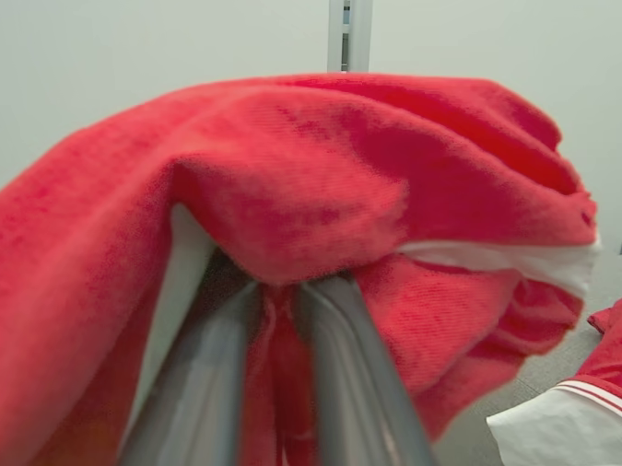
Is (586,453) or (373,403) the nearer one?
(373,403)

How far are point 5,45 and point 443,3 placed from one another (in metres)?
0.745

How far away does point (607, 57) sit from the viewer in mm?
1079

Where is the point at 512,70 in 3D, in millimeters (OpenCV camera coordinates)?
(428, -346, 964)

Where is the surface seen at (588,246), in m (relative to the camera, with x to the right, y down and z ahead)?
(0.061, 0.003, 0.105)

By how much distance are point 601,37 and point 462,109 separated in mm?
1218

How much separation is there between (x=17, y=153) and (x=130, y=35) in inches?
9.09

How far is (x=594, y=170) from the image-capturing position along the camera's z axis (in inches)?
46.61

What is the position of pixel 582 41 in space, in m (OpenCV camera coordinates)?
(0.616, -0.434, 1.029)

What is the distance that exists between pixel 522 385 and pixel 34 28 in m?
0.743

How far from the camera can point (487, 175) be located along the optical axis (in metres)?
0.091

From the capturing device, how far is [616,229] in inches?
51.70

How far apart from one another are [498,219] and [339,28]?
2.459 feet

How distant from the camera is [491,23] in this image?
2.951 feet

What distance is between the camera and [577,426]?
17.71 inches

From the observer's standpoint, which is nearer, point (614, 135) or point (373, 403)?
point (373, 403)

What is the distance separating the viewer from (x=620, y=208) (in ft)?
4.247

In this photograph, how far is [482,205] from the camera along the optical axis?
94mm

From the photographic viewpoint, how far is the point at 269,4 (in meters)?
0.682

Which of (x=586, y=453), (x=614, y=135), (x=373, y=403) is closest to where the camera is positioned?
(x=373, y=403)

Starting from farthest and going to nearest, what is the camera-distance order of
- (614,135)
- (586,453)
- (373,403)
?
(614,135) > (586,453) > (373,403)

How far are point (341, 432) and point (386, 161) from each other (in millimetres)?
50
